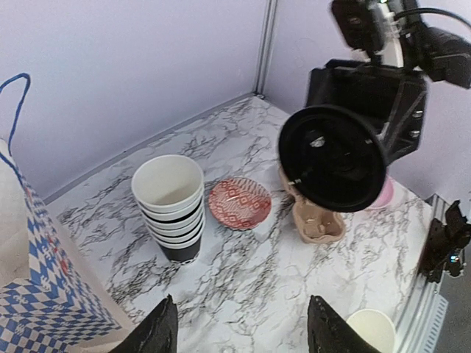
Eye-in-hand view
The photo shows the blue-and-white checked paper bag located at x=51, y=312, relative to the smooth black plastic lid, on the left.
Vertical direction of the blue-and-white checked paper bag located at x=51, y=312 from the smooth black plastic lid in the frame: down
